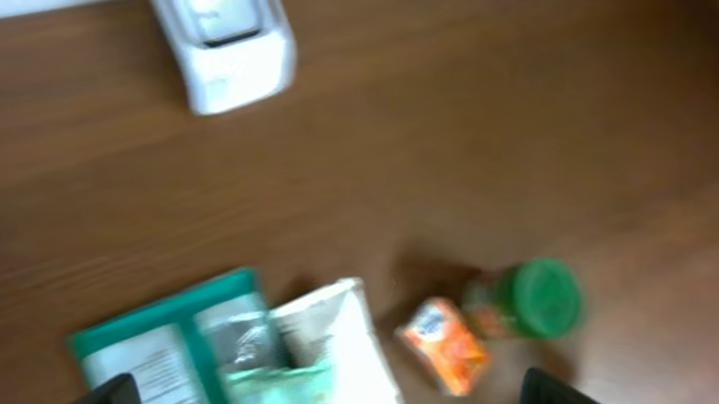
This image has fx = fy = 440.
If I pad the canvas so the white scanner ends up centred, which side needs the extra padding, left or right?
left
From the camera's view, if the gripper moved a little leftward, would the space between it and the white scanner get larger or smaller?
smaller
